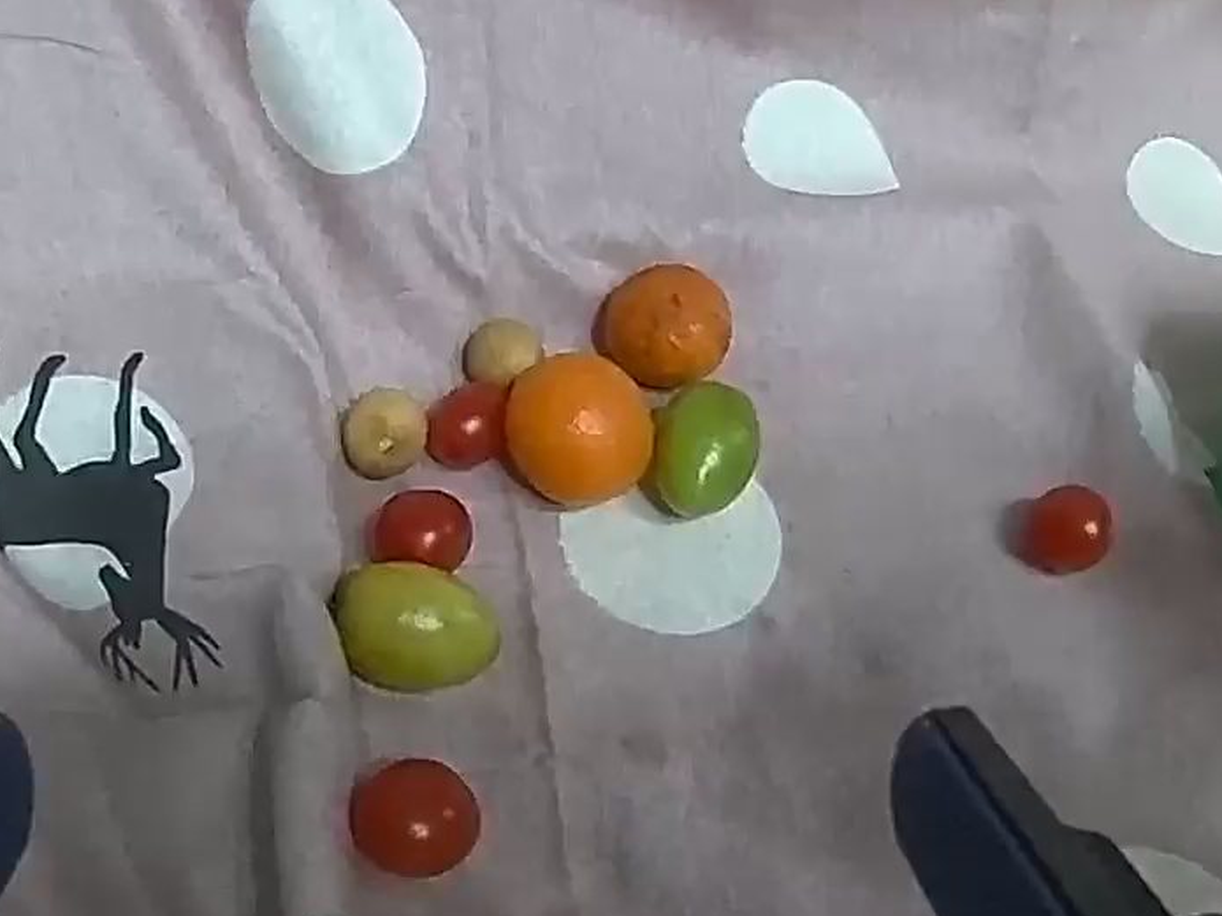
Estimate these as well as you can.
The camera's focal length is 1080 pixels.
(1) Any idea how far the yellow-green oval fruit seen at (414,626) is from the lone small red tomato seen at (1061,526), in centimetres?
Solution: 19.9
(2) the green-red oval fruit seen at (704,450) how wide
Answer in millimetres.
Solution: 33
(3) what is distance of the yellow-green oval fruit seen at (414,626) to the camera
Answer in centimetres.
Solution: 27.7
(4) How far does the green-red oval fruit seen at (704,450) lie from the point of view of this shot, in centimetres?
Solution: 31.5
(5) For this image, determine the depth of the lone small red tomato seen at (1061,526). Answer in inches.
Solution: 11.7
